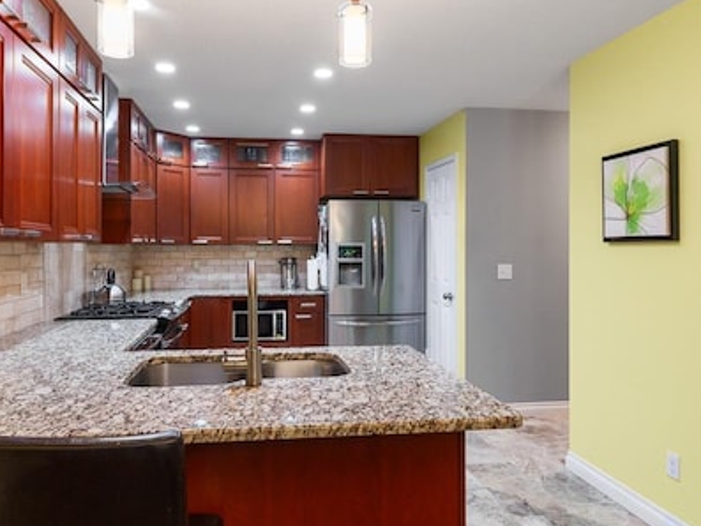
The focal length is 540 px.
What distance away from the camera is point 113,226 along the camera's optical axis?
161 inches

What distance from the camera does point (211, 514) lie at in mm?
1318

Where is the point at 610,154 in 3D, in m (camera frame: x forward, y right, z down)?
(2.92, 1.32, -0.56)

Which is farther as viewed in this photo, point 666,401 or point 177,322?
point 177,322

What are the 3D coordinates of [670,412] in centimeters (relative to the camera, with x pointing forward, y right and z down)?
(254, 140, 66)

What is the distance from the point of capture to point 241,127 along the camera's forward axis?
15.7 feet

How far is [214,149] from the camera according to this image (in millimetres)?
5171

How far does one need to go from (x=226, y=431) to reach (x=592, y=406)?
252cm

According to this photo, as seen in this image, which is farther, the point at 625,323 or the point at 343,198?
the point at 343,198

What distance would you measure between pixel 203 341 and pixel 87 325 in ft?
6.48

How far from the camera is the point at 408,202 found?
508cm

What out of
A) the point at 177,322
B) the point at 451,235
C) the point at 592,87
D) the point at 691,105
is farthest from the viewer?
the point at 451,235

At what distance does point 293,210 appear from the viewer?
5.33 meters

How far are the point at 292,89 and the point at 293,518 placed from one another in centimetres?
288

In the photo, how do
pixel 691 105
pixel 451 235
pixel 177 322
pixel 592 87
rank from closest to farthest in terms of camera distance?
pixel 691 105 < pixel 592 87 < pixel 177 322 < pixel 451 235

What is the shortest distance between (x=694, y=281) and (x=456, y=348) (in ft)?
7.07

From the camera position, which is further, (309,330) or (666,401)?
(309,330)

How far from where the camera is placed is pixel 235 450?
1.35 meters

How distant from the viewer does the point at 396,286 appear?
4.96 metres

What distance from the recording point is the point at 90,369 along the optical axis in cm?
174

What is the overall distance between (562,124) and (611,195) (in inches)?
68.6

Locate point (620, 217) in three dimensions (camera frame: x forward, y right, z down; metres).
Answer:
(2.81, 1.31, -0.22)

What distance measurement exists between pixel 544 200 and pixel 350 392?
336cm
